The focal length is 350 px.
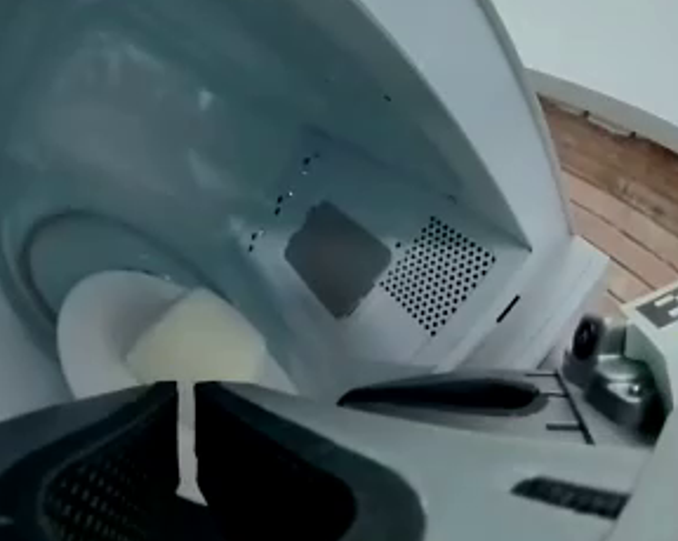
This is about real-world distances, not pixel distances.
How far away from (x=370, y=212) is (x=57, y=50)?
30.4 centimetres

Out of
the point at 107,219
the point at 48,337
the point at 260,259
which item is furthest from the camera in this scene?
the point at 260,259

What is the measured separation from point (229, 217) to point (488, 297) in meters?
0.280

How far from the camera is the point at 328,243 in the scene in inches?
13.08

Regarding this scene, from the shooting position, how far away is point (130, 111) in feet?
0.891

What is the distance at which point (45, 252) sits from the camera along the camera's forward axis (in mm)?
168

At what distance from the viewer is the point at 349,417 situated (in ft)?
0.298

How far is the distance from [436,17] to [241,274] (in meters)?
0.316

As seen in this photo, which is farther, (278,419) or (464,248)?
(464,248)

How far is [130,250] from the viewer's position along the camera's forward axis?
24.5 centimetres

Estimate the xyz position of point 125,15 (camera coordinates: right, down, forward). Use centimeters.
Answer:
(-16.1, -21.6, 21.3)

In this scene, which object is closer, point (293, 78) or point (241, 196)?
point (293, 78)

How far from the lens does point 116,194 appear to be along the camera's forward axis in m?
0.286

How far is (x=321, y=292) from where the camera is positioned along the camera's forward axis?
1.052 feet

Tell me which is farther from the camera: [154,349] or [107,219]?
[107,219]

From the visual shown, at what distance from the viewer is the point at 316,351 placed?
0.997 ft

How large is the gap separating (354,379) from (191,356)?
5.68 inches

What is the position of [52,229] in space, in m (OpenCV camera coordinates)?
(-0.190, -0.023, 0.188)

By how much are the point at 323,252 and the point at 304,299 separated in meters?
0.045

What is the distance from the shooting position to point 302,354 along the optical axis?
310mm

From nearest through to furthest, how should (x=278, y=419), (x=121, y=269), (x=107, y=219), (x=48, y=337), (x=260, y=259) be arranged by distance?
(x=278, y=419), (x=48, y=337), (x=121, y=269), (x=107, y=219), (x=260, y=259)

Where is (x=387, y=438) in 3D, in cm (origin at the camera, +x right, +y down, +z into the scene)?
(1.2, 3.6, 7.9)

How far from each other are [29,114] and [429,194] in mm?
341
